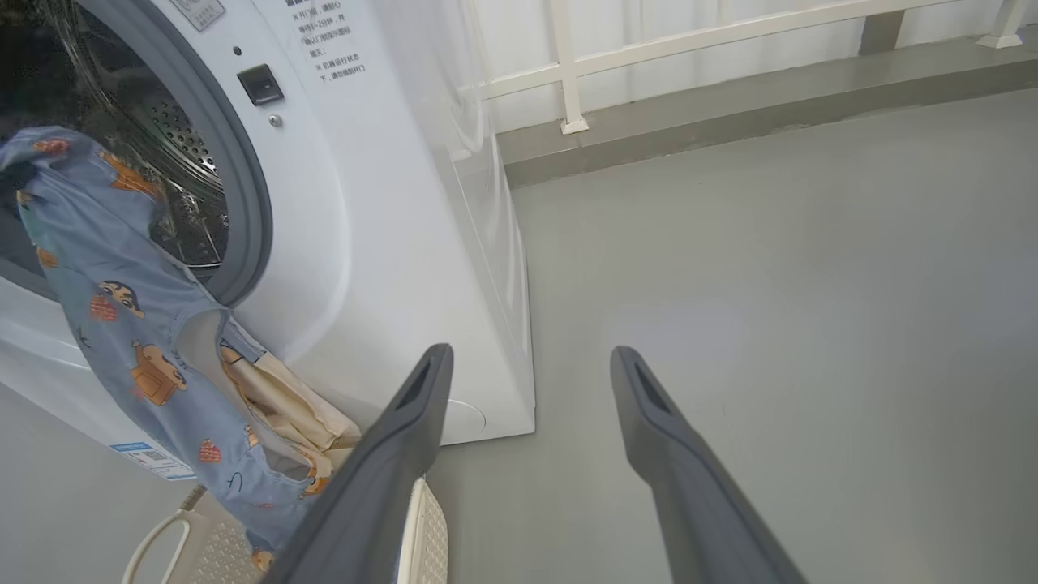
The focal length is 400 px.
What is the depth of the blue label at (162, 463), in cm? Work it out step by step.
True size: about 9.9 cm
Endpoints: (126, 443), (189, 479)
Size in the image = sqrt((189 - 126)^2 + (479 - 443)^2) = 73 px
Depth = focal length * true size / size in the image = 400 * 9.9 / 73 = 54.2 cm
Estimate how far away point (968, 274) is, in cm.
52.9
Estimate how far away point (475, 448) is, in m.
0.517
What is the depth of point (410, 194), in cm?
28.0
